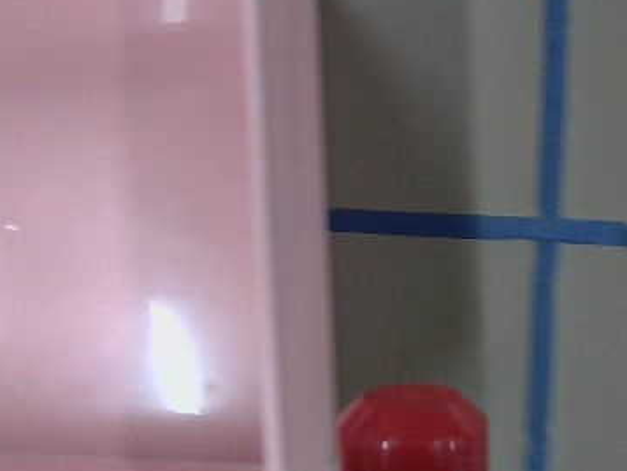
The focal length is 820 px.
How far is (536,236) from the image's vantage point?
0.329 metres

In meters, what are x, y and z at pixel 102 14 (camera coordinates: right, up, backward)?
(-0.096, 0.100, -0.378)

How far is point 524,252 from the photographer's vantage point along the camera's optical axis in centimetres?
33.0

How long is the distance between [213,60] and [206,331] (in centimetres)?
12.0

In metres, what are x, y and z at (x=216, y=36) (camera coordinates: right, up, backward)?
(-0.042, 0.088, -0.363)

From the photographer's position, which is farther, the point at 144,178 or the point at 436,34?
the point at 144,178

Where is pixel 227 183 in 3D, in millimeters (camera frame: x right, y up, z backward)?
(-38, 23, -363)

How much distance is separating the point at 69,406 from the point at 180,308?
0.073 m

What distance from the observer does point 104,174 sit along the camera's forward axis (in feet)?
1.245

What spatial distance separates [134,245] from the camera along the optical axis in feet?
1.232

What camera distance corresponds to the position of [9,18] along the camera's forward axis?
392 millimetres

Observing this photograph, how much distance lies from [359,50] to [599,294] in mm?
142

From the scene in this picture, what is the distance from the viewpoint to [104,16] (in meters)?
0.378

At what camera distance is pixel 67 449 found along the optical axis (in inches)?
15.21

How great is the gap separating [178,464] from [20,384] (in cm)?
8.8

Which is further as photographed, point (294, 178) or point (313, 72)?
point (313, 72)

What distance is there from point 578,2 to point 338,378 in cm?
18.5

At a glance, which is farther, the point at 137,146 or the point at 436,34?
the point at 137,146

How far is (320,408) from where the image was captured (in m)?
0.320

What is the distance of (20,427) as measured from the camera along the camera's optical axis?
0.394m

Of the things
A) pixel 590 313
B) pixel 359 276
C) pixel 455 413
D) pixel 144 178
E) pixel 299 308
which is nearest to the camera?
pixel 455 413

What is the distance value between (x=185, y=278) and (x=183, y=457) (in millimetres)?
81

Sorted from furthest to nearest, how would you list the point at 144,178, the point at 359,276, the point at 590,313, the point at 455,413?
the point at 144,178
the point at 359,276
the point at 590,313
the point at 455,413
